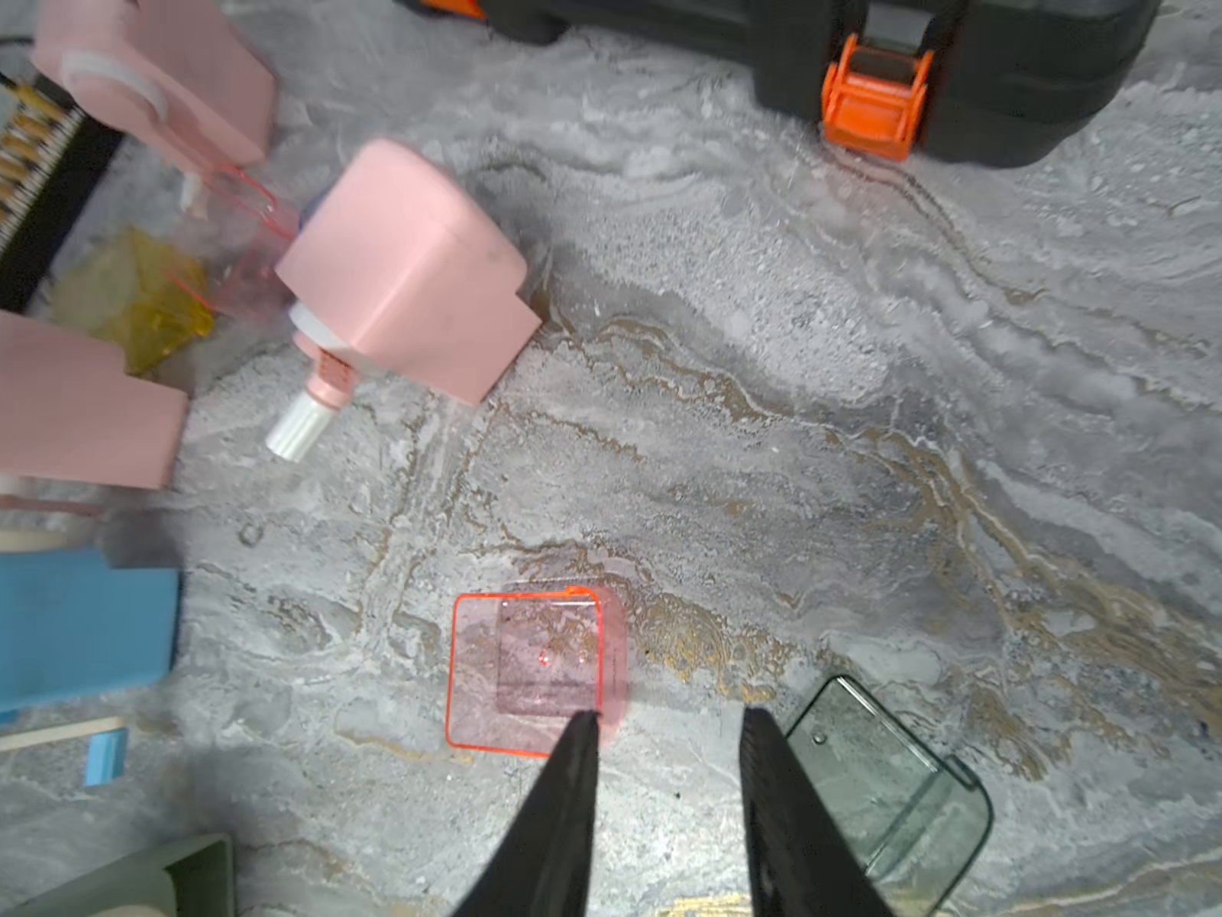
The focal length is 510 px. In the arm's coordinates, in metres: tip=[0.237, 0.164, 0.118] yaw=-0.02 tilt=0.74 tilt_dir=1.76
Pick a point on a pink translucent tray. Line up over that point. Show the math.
Pink translucent tray: at (531, 675)
Going straight down, the gripper lands at: (731, 664)
Error right in the picture ≈ -0.083 m
Error up in the picture ≈ -0.007 m
Picture right, in the arm's axes = (cos(yaw), sin(yaw)) = (cos(-0.02), sin(-0.02)) = (1.000, -0.020)
Picture up, in the arm's axes = (-sin(yaw), cos(yaw)) = (0.020, 1.000)
Move = error right × picture right + error up × picture up = -0.083 × (1.000, -0.020) + (-0.007) × (0.020, 1.000) = (-0.083, -0.005) m
New position = tip + move = (0.237, 0.164) + (-0.083, -0.005) = (0.154, 0.159) m
Length of the move = √((-0.083)² + (-0.005)²) = 0.083 m
Lined up before moving (within 0.02 m)? 0.083 ≥ 0.02, so no
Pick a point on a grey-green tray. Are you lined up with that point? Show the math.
Grey-green tray: at (884, 786)
Going straight down, the gripper lands at: (731, 664)
Error right in the picture ≈ 0.054 m
Error up in the picture ≈ -0.037 m
Picture right, in the arm's axes = (cos(yaw), sin(yaw)) = (cos(-0.02), sin(-0.02)) = (1.000, -0.020)
Picture up, in the arm's axes = (-sin(yaw), cos(yaw)) = (0.020, 1.000)
Move = error right × picture right + error up × picture up = 0.054 × (1.000, -0.020) + (-0.037) × (0.020, 1.000) = (0.053, -0.038) m
New position = tip + move = (0.237, 0.164) + (0.053, -0.038) = (0.290, 0.126) m
Length of the move = √(0.053² + (-0.038)²) = 0.065 m
Lined up (within 0.02 m)? 0.065 ≥ 0.02, so no
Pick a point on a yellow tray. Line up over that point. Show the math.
Yellow tray: at (140, 297)
Going straight down, the gripper lands at: (731, 664)
Error right in the picture ≈ -0.288 m
Error up in the picture ≈ 0.156 m
Picture right, in the arm's axes = (cos(yaw), sin(yaw)) = (cos(-0.02), sin(-0.02)) = (1.000, -0.020)
Picture up, in the arm's axes = (-sin(yaw), cos(yaw)) = (0.020, 1.000)
Move = error right × picture right + error up × picture up = -0.288 × (1.000, -0.020) + 0.156 × (0.020, 1.000) = (-0.285, 0.162) m
New position = tip + move = (0.237, 0.164) + (-0.285, 0.162) = (-0.048, 0.326) m
Length of the move = √((-0.285)² + 0.162²) = 0.328 m
Lined up before moving (within 0.02 m)? 0.328 ≥ 0.02, so no
